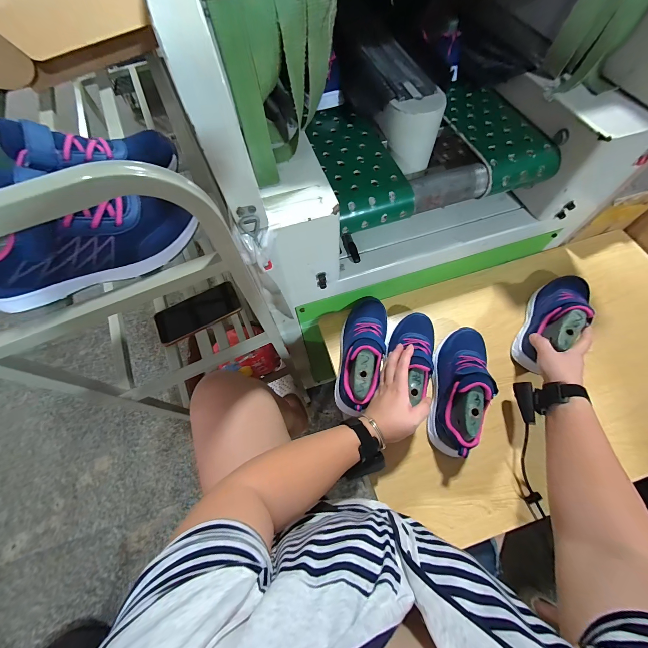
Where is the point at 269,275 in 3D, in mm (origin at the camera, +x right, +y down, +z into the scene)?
(-86, -77, 442)

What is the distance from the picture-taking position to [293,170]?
419 mm

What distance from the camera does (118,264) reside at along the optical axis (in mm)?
290

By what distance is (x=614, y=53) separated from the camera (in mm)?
457

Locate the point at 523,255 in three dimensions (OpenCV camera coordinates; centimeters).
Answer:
(46.9, -16.2, 65.9)

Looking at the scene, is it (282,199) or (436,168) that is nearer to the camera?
(282,199)

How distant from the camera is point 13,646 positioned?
3.477ft

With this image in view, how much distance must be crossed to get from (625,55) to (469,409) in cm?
61.9

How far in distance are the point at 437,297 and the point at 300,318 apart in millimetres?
343

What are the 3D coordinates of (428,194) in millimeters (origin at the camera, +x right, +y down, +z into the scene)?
(173, -214, 463)

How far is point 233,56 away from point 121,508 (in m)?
1.593

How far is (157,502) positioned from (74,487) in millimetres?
393

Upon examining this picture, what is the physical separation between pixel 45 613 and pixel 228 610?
5.451 feet

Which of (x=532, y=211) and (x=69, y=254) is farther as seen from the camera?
(x=532, y=211)

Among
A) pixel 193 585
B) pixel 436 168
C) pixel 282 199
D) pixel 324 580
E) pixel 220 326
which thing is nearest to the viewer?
pixel 193 585

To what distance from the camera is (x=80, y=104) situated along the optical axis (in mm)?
473

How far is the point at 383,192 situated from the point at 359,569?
481 mm

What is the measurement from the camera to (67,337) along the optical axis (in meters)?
1.503

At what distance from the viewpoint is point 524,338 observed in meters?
0.570

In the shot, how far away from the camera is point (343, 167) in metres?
0.490

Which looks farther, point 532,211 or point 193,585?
point 532,211

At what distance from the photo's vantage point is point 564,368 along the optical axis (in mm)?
471

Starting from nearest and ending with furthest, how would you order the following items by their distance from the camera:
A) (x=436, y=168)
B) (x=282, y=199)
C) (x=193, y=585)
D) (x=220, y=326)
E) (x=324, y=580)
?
(x=193, y=585) < (x=324, y=580) < (x=282, y=199) < (x=220, y=326) < (x=436, y=168)
